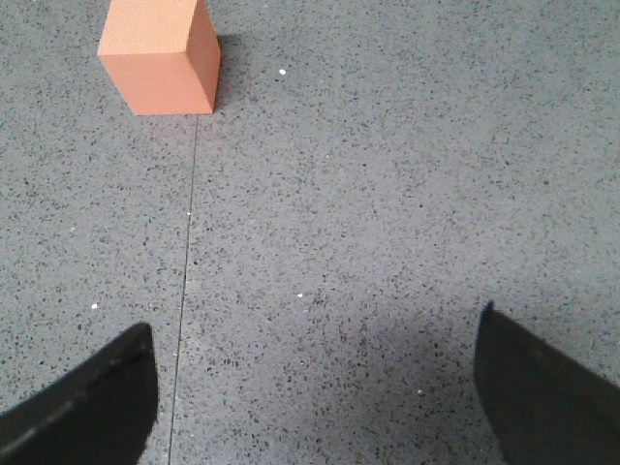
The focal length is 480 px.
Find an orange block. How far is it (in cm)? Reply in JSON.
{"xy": [160, 56], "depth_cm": 30.6}
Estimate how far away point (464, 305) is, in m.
0.285
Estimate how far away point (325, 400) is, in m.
0.266
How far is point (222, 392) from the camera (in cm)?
27.1
